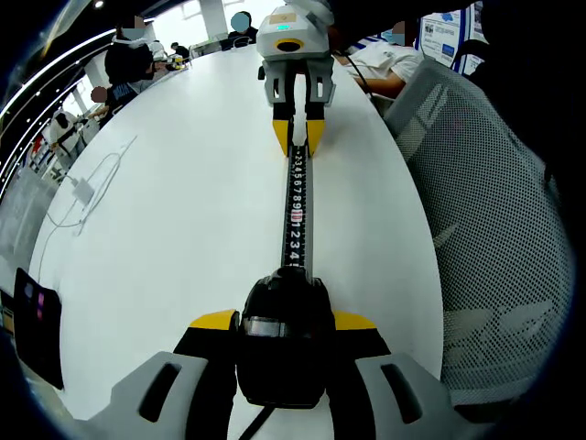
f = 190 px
**Question:** Is the point at (208,324) further away from the camera than the point at (180,147)?
a: No b: Yes
**Answer:** a: No

**Question:** checking depth order, the point at (192,114) or the point at (450,205) nearer the camera?
a: the point at (450,205) b: the point at (192,114)
**Answer:** a: the point at (450,205)

**Question:** Is the point at (151,272) or the point at (199,190) the nearer one?
a: the point at (151,272) b: the point at (199,190)
**Answer:** a: the point at (151,272)

**Question:** What's the range from the camera to the point at (153,324)?
a: 32.1 centimeters b: 14.7 centimeters
**Answer:** b: 14.7 centimeters

**Question:** If I drew a straight line from the point at (199,190) to the point at (450,205), how long would it be?
a: 50.5 centimeters b: 32.2 centimeters c: 20.6 centimeters d: 13.2 centimeters
**Answer:** b: 32.2 centimeters

